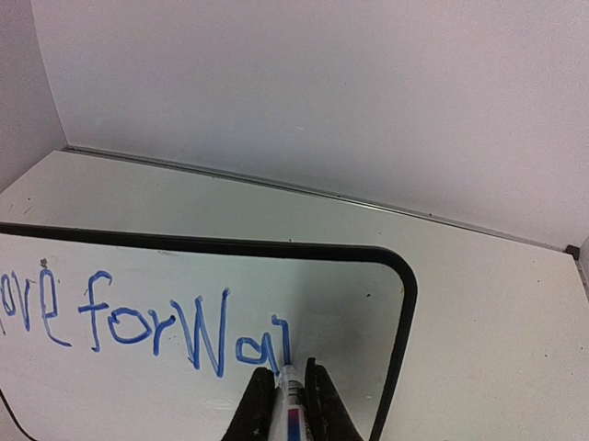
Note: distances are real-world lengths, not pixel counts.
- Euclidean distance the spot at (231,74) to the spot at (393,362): 17.3 inches
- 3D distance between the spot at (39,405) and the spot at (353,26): 19.9 inches
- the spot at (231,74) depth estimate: 17.2 inches
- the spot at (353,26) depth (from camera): 13.3 inches
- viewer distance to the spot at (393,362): 5.1 inches
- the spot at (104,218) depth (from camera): 17.6 inches
